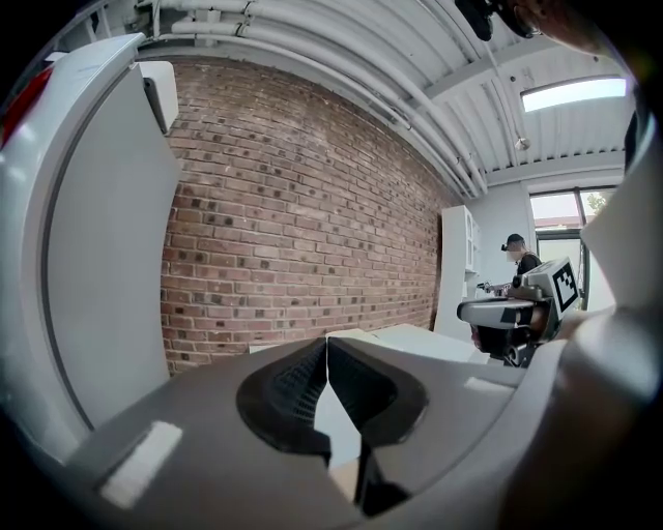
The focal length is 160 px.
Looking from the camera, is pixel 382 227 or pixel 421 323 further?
pixel 421 323

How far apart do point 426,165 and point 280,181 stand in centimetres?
177.8

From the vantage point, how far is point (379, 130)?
1108 mm

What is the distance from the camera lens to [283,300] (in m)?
0.742

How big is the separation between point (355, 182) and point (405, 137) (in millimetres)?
1046

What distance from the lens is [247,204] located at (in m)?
0.649

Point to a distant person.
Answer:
(521, 259)

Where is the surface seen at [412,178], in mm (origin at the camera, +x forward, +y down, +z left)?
(1314, -817, -833)

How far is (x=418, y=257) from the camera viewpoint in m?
1.326

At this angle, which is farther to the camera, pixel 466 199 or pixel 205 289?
pixel 466 199

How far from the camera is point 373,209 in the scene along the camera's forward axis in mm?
1035

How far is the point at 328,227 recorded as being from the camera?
861mm

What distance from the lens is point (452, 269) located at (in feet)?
4.449

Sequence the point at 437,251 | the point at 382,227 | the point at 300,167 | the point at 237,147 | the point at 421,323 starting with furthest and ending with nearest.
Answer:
the point at 437,251
the point at 421,323
the point at 382,227
the point at 300,167
the point at 237,147

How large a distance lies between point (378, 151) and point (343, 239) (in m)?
0.847

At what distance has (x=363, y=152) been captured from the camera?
996 millimetres

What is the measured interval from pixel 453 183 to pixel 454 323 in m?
2.064

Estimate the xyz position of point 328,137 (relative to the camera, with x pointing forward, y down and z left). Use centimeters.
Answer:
(85.4, -81.0, -0.7)
